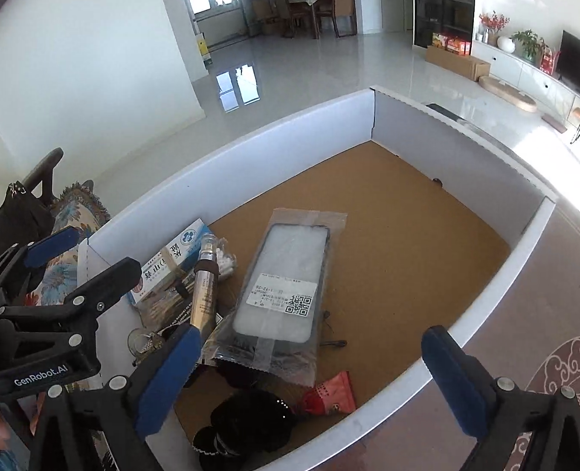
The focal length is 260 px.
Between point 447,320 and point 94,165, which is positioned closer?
point 447,320

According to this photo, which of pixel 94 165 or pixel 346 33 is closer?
pixel 94 165

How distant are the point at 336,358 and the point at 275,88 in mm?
2312

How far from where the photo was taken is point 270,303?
229 mm

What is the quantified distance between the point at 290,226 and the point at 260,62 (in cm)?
323.9

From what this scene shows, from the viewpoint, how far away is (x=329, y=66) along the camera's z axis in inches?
88.19

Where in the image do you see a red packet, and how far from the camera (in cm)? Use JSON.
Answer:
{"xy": [332, 395], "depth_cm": 19.0}

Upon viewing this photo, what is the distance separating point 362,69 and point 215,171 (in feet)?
8.126

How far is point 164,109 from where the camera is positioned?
1620 mm

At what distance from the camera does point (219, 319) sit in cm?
24.1

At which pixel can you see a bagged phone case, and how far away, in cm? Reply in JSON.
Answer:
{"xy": [281, 286], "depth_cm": 24.1}

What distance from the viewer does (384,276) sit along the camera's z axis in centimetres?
26.5

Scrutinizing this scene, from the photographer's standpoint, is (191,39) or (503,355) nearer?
(503,355)

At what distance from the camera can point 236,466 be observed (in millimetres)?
164

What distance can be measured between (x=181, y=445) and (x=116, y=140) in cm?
202.3

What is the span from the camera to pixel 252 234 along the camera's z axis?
330mm

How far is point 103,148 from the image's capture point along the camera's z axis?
1514 millimetres

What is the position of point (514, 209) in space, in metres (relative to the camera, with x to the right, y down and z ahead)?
(0.260, -0.036, 0.223)

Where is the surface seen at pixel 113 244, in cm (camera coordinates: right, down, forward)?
(-21.8, 0.7, 27.0)
